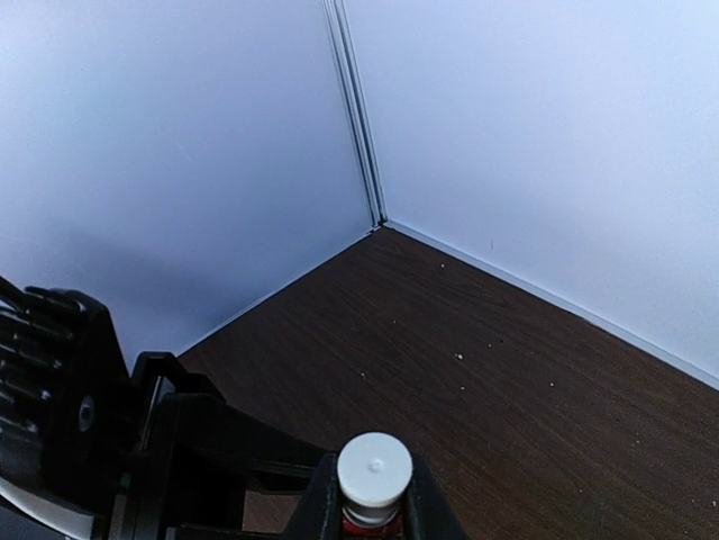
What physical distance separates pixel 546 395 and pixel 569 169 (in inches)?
12.09

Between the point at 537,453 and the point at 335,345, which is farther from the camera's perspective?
the point at 335,345

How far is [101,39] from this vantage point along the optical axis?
0.407 m

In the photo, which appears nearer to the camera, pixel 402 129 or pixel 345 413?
pixel 345 413

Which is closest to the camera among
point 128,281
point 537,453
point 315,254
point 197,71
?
point 537,453

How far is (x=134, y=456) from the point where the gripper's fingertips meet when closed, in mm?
77

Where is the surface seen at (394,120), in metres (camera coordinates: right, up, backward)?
(0.058, 0.281, -0.696)

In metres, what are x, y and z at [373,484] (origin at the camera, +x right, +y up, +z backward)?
(0.002, -0.043, -0.067)

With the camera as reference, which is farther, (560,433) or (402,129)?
(402,129)

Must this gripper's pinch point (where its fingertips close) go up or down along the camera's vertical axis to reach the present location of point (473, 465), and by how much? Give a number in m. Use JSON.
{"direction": "down", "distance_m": 0.176}

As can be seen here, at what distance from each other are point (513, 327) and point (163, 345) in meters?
0.629

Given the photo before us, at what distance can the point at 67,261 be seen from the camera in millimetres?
495

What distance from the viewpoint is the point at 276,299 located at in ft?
2.321

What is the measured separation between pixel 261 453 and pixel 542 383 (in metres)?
0.452

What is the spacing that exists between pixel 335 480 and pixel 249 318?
63.9 centimetres

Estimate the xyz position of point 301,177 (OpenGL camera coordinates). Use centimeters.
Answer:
(-12.6, 17.9, -74.0)

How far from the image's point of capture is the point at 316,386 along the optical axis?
53.3 centimetres

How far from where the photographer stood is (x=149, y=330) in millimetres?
630

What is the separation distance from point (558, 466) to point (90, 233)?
2.438 feet

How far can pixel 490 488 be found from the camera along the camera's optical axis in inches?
14.33

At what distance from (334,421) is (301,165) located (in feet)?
1.580

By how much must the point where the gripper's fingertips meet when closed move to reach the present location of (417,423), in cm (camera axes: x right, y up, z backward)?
(6.5, -14.3, -36.2)

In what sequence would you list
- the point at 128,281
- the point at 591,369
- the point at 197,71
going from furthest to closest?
the point at 128,281
the point at 197,71
the point at 591,369

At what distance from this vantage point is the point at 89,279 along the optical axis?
1.737 ft

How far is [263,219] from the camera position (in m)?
0.716

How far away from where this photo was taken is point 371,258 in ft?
2.483

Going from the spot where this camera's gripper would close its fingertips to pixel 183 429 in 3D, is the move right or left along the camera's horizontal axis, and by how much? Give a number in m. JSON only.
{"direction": "left", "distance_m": 0.060}
